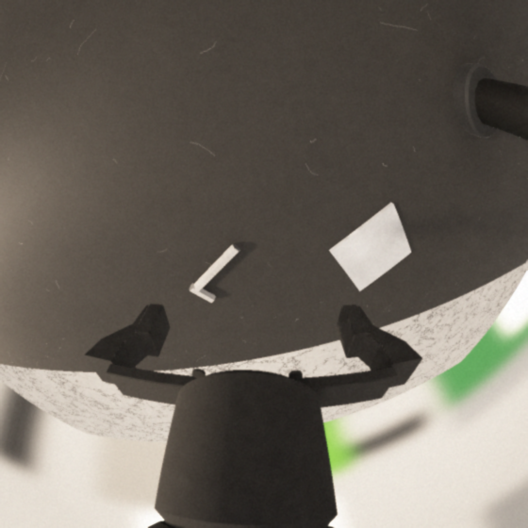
Along the tool axis, the tile sits beyond the tool tip by 4.7 inches.
To center on the tile, the arm must translate right.
The left/right gap between the gripper fingers and the spot at (x=221, y=138) measures 1.0 inches left.
To point right at the spot at (x=381, y=168), I need to shift 4.7 inches right and 3.1 inches up.
